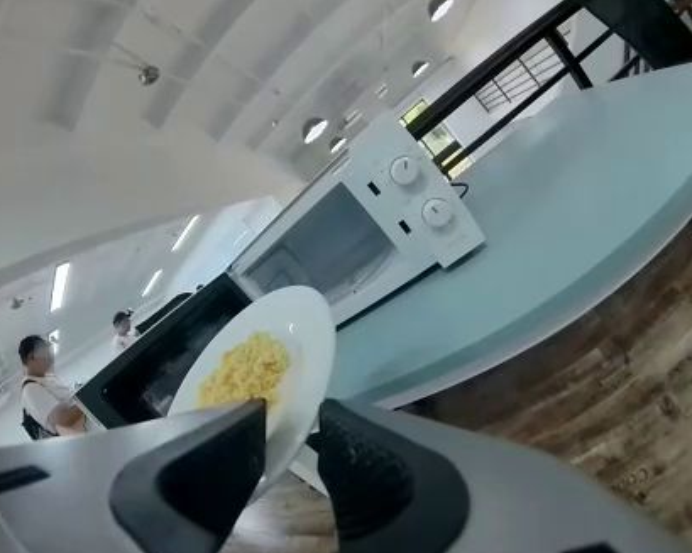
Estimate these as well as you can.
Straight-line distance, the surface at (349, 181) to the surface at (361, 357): 281mm.
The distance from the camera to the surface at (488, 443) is 64mm.
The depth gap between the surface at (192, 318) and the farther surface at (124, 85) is 1331mm.
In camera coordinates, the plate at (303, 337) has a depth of 138mm.
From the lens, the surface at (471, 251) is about 425mm away.
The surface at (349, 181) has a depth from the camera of 402mm.
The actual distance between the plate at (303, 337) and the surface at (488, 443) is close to 100mm.
